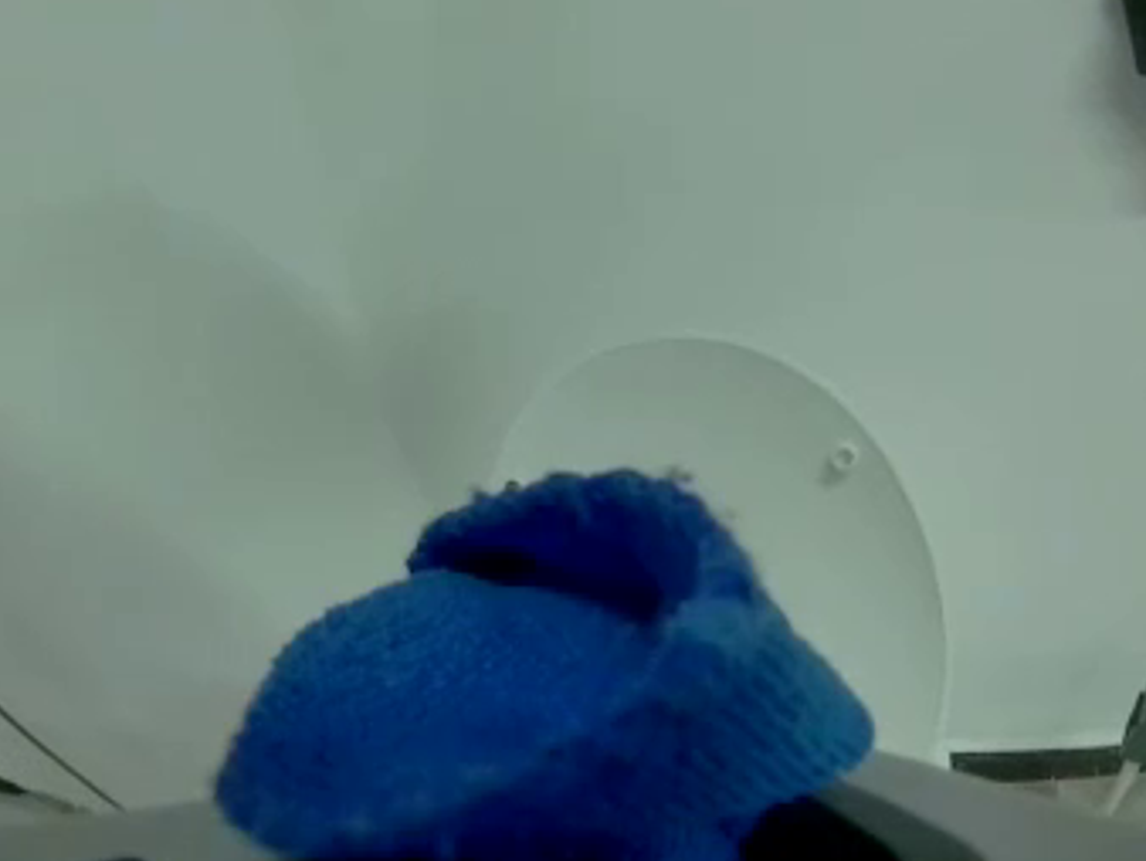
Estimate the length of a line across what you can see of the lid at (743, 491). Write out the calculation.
Actual size ~ 30.0 cm
Edge pixels: (573, 370), (944, 633)
Size in pixels = sqrt((944 - 573)**2 + (633 - 370)**2) = 455 px
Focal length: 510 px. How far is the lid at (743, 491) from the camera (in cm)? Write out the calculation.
Depth = focal length * actual size / size in pixels = 510 * 30.0 / 455 = 33.6 cm
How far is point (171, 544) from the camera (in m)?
0.483
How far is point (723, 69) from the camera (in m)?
0.447
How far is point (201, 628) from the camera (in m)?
0.497
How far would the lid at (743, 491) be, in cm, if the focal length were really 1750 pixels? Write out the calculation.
Depth = focal length * actual size / size in pixels = 1750 * 30.0 / 455 = 115.4 cm
